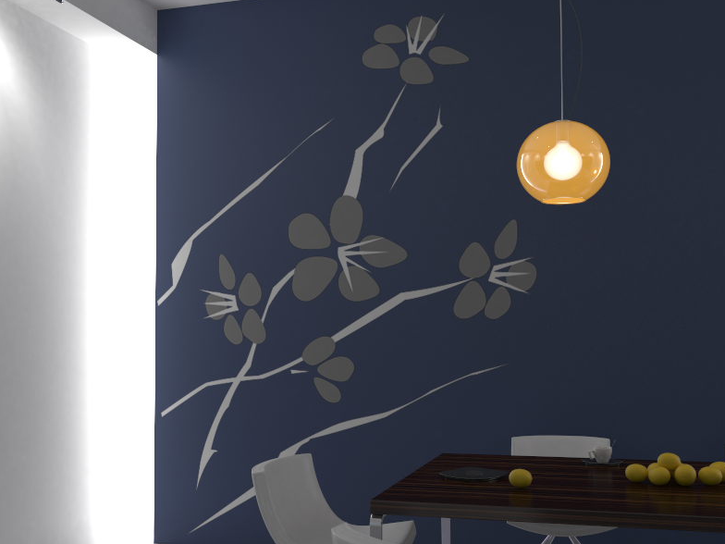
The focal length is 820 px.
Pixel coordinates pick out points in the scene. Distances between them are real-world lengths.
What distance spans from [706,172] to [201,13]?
332cm

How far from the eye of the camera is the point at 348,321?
198 inches

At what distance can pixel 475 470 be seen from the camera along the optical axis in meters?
3.23

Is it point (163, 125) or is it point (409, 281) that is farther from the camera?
point (163, 125)

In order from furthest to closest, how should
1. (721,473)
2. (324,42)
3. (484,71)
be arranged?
(324,42) → (484,71) → (721,473)

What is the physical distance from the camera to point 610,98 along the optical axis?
15.2ft

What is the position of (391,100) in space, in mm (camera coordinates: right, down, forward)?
(179, -1043, 5031)

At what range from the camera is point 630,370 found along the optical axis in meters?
4.48

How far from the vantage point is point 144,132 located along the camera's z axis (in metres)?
5.90

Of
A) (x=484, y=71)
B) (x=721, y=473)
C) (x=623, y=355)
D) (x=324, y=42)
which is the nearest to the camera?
(x=721, y=473)

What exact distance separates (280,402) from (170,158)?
176 centimetres

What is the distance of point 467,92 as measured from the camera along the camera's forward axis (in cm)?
489

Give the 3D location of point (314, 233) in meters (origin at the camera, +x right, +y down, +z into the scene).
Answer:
(-0.29, -0.24, 5.13)

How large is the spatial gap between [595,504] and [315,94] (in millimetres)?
3352

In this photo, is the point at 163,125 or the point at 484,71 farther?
the point at 163,125

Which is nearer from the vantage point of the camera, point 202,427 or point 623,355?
point 623,355

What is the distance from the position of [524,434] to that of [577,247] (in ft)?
3.64

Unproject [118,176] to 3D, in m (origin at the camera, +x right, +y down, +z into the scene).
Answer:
(-1.63, -0.64, 5.62)

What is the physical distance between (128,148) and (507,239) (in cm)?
272

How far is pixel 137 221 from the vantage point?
5810 mm

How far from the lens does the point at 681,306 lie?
442 centimetres

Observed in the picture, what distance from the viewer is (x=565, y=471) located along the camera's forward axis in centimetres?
325

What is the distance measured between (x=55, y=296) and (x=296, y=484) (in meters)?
2.20
